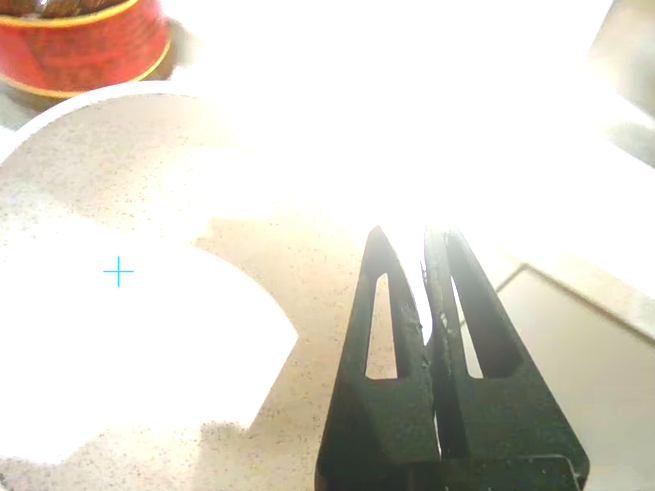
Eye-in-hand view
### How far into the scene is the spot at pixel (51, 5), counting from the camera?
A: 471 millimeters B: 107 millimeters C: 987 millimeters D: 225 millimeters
D

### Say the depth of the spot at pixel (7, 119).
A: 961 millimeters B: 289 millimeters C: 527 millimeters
B

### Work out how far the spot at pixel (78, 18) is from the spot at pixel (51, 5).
10 millimeters.

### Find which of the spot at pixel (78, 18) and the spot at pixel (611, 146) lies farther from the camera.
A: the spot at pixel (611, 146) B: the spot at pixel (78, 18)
A

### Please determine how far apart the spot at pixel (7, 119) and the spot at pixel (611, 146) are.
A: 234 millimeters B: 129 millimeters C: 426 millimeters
C

